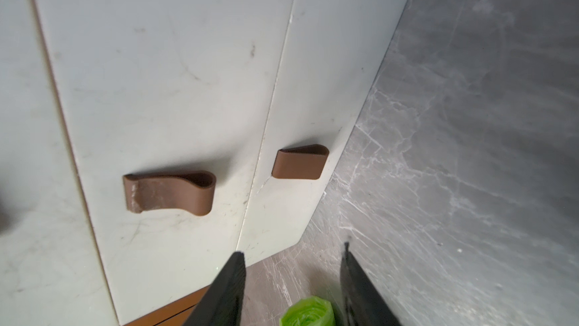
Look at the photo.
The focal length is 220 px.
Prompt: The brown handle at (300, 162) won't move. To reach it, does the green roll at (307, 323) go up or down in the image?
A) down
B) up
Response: B

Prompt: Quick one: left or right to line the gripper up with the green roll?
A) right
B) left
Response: A

